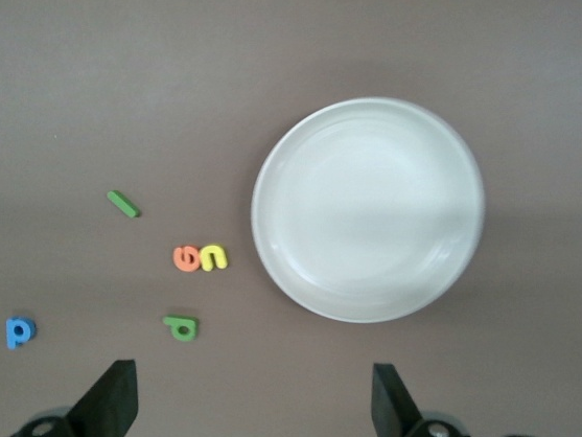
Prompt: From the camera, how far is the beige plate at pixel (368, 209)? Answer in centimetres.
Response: roughly 37.4 cm

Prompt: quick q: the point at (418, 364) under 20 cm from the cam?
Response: no

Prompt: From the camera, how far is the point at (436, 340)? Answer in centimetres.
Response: roughly 40.3 cm

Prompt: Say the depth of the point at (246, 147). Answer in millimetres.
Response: roughly 370 mm

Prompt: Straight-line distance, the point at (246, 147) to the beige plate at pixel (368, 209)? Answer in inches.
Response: roughly 4.9 in

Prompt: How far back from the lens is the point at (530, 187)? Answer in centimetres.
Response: roughly 37.1 cm

